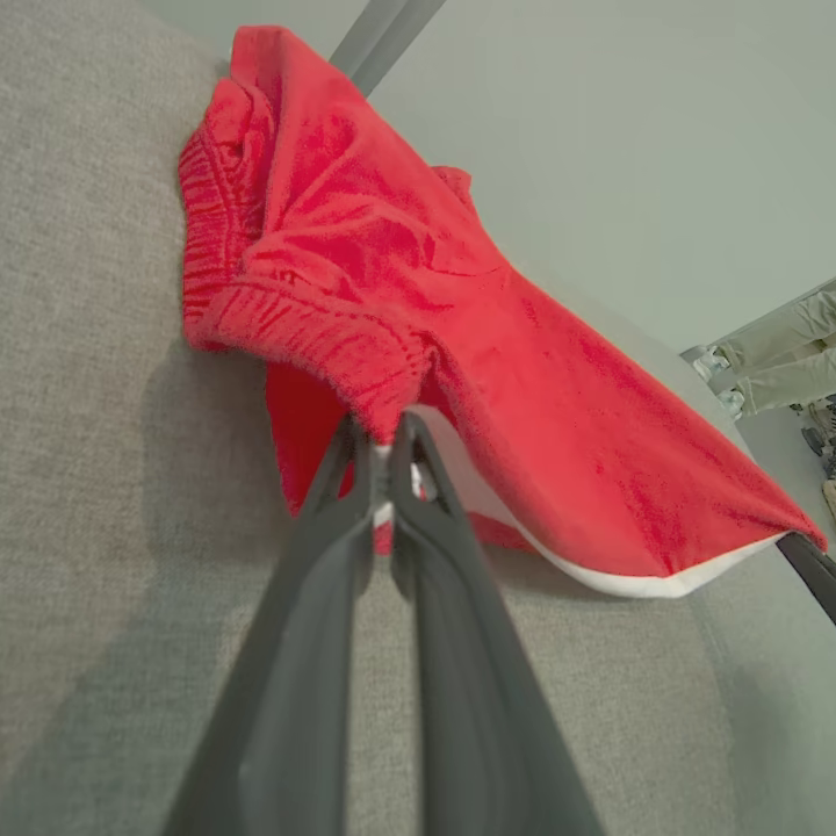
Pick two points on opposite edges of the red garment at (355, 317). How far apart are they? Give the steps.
True size: about 23.6 cm
Edges: (186, 148), (630, 593)
Size in the image = sqrt((630 - 186)^2 + (593 - 148)^2) = 629 px
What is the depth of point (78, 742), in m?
0.10
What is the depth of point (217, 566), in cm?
13.7
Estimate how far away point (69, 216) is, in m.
0.16
